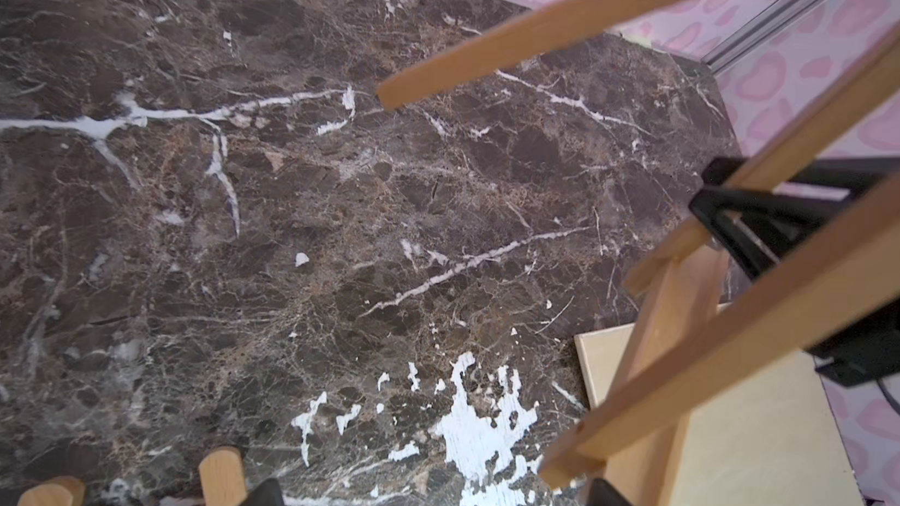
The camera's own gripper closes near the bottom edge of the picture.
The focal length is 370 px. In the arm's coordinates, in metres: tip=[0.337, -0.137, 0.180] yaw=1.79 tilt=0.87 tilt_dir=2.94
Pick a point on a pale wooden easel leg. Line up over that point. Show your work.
Pale wooden easel leg: at (50, 504)
Spot straight below the gripper: (320, 443)
Gap right in the image ≈ -0.120 m
Gap up in the image ≈ -0.017 m
Image right, in the arm's axes = (cos(yaw), sin(yaw)) = (cos(1.79), sin(1.79)) = (-0.217, 0.976)
Image up, in the arm's axes = (-sin(yaw), cos(yaw)) = (-0.976, -0.217)
Move = gap right * image right + gap up * image up = -0.120 * (-0.217, 0.976) + (-0.017) * (-0.976, -0.217) = (0.043, -0.113) m
Goal = tip + move = (0.337, -0.137) + (0.043, -0.113) = (0.380, -0.250) m
Length of the move = sqrt(0.043^2 + (-0.113)^2) = 0.121 m
Lined up before the move (within 0.02 m)? 0.121 >= 0.02, so no
